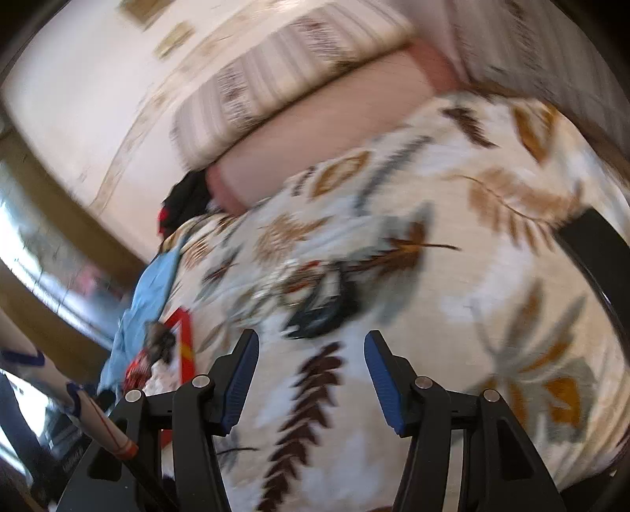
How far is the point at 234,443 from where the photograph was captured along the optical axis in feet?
0.700

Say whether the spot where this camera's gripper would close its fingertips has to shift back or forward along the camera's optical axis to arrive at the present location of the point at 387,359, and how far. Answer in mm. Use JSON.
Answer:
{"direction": "back", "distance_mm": 37}

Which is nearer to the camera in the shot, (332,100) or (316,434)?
(316,434)

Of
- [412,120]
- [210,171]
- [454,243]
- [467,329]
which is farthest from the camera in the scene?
[210,171]

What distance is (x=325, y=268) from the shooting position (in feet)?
1.033

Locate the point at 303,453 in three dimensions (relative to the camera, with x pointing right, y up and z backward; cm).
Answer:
(-0.6, -16.2, -17.1)

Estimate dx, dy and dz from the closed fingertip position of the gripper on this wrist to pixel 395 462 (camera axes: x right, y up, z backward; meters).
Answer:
(0.061, -0.105, 0.000)

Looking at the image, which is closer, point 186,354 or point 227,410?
point 227,410

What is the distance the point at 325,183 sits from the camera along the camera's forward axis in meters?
0.458

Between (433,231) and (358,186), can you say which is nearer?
(433,231)

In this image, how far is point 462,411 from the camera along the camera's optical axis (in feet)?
0.200

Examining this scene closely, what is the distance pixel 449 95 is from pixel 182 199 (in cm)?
95.9

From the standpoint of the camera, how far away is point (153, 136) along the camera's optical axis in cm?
77.6

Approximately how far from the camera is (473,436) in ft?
0.173

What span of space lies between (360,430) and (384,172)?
14.45 inches

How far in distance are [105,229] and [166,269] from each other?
2.681 feet

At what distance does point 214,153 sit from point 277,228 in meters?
0.350

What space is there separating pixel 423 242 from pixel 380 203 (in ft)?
0.358

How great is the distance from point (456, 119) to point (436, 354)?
0.431 meters

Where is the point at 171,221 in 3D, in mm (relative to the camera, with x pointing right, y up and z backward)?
(-590, 214, -884)

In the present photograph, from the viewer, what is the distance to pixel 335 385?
204 mm

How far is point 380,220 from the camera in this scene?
12.09 inches

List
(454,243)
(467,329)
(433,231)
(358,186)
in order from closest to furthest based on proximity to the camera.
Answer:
(467,329) < (454,243) < (433,231) < (358,186)

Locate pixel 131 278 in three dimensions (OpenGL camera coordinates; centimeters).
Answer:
(-105.5, -4.0, -113.7)

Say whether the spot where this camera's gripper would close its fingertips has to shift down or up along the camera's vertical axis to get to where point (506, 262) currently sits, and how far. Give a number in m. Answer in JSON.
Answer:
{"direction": "up", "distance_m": 0.045}

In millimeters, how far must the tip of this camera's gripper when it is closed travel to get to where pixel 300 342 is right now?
142

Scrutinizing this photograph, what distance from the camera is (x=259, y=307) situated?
0.347 m
